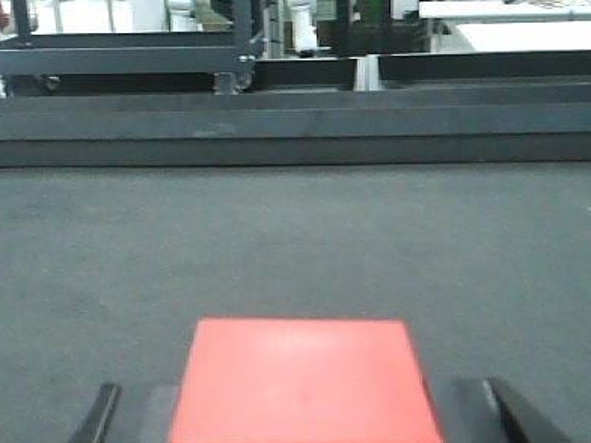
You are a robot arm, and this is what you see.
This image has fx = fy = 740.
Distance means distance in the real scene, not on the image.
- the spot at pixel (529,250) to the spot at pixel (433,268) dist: 103 millimeters
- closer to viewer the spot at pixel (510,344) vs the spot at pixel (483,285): the spot at pixel (510,344)
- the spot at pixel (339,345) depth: 110 millimeters
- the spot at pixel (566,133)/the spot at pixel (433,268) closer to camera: the spot at pixel (433,268)
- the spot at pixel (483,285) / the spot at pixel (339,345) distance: 585 millimeters
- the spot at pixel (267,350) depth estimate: 108 millimeters
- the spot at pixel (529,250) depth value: 733 millimeters
